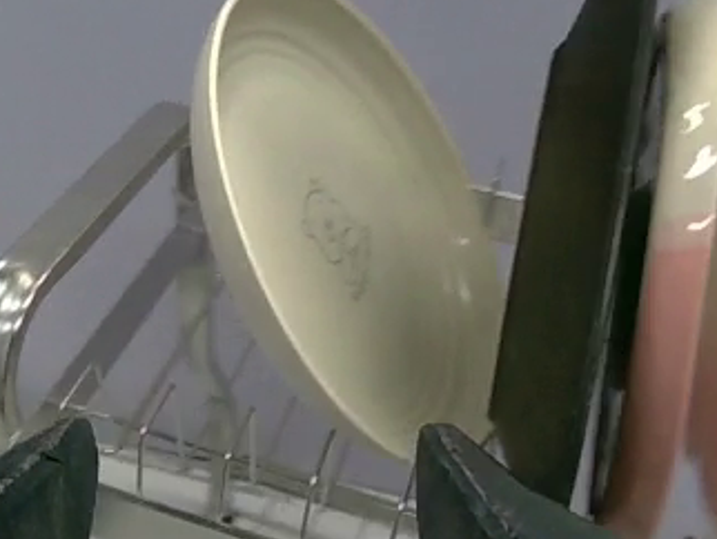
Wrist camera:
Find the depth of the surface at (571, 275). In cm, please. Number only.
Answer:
23.8
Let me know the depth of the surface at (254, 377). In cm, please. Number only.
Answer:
70.1
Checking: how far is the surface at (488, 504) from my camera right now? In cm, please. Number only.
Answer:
10.2
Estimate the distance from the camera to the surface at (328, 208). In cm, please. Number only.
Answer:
35.9
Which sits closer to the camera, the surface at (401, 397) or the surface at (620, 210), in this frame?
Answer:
surface at (620, 210)
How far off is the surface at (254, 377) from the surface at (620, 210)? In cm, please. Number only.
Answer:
50.8
